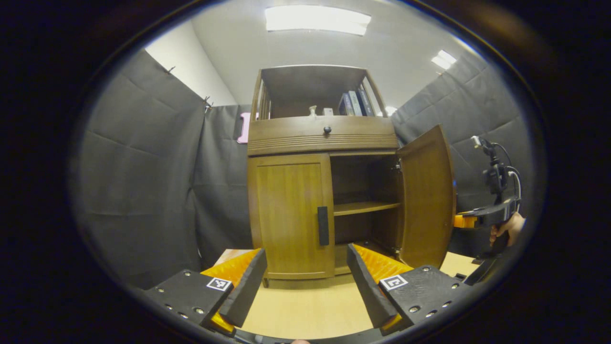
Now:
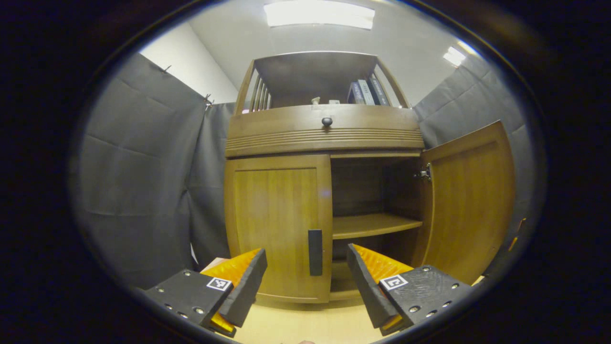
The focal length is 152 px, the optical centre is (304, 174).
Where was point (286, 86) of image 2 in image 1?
[285, 94]
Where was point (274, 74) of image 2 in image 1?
[277, 84]
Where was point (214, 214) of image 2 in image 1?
[219, 210]
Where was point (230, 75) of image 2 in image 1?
[225, 78]
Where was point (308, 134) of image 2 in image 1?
[313, 138]
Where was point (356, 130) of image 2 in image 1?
[348, 135]
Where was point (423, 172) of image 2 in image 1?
[397, 165]
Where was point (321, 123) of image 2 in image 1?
[323, 130]
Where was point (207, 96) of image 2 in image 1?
[206, 99]
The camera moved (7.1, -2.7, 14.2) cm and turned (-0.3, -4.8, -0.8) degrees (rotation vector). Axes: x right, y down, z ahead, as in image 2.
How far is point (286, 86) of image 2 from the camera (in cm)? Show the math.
Same point in image 1: (285, 94)
Lens distortion: too large to triangulate
Depth ≈ 81.2 cm
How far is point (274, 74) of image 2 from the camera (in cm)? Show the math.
Same point in image 1: (277, 84)
Lens distortion: too large to triangulate
Depth ≈ 71.2 cm
